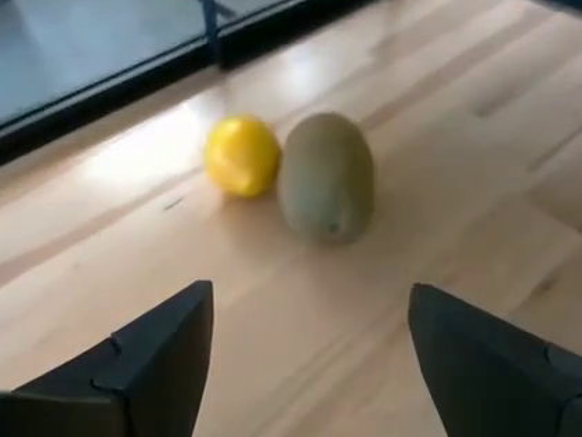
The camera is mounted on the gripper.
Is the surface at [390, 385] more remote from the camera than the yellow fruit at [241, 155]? no
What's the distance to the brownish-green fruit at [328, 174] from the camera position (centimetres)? The distance between the lens and the brownish-green fruit at [328, 174] is 21.5 centimetres.
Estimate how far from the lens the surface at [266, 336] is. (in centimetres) Measured from the camera, the surface at [266, 336] is 20.9 centimetres away.
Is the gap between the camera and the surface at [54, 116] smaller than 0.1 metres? no
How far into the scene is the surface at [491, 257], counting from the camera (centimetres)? The surface at [491, 257] lies at roughly 23.7 centimetres from the camera.
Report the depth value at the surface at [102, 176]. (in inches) Seen from the camera, the surface at [102, 176] lies at a depth of 10.9 inches.
